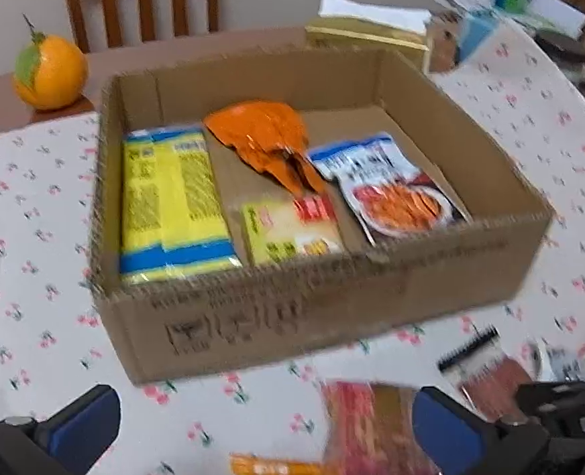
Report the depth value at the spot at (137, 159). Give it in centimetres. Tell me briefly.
The camera is 36.3 cm from the spot at (137, 159).
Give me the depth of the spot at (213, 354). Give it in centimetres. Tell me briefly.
25.3 cm from the camera.
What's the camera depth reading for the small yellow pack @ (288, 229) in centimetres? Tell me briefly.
Somewhere near 30.0 cm.
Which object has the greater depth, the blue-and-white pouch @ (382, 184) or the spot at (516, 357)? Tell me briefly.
The blue-and-white pouch @ (382, 184) sits farther back.
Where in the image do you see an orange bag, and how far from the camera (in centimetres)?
(266, 139), 37.1 cm
